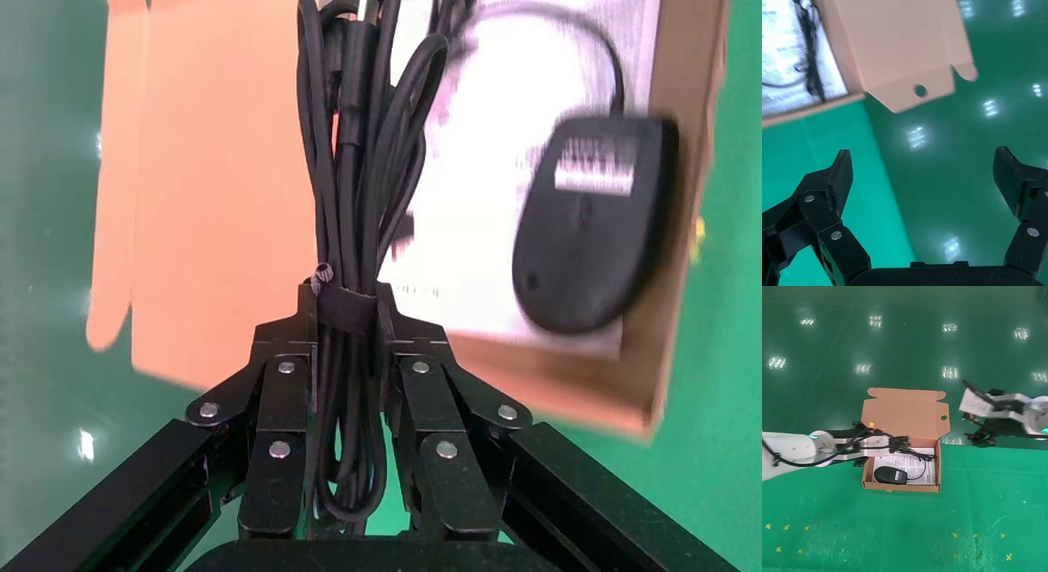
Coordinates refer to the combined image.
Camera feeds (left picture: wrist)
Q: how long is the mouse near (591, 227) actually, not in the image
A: Approximately 4.0 in.
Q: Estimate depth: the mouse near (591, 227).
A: Approximately 9.3 in.
